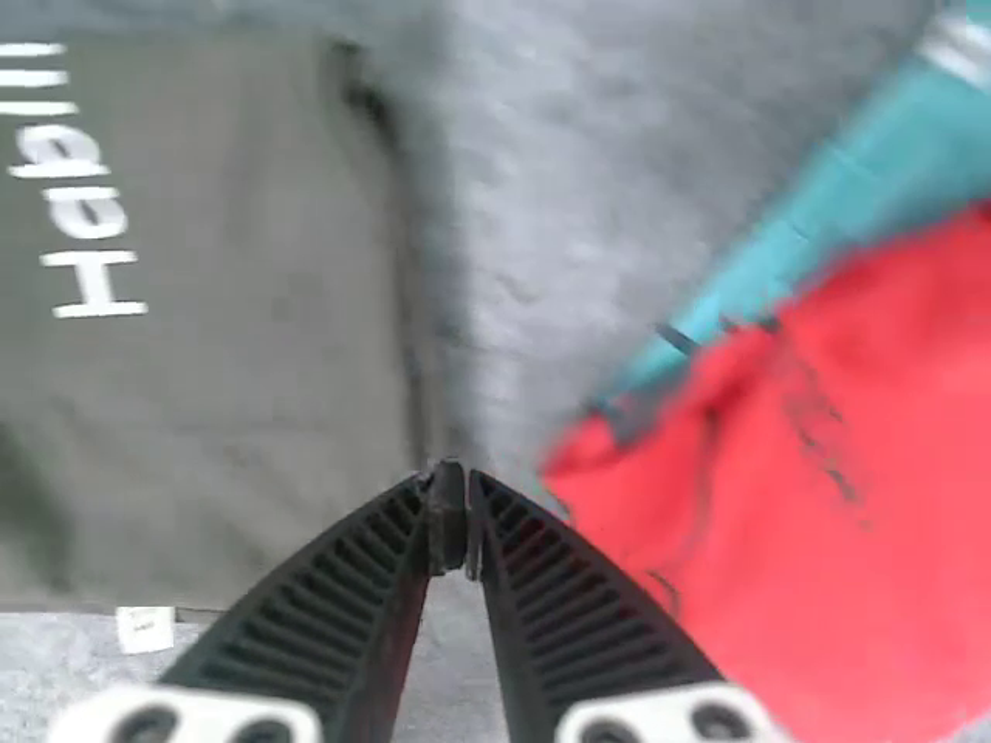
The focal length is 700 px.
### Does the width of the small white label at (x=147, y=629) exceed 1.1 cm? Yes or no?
yes

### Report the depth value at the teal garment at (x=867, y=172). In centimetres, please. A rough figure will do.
18

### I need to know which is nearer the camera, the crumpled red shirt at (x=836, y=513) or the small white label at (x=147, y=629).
crumpled red shirt

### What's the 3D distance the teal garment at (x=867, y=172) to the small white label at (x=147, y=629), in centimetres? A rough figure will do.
27

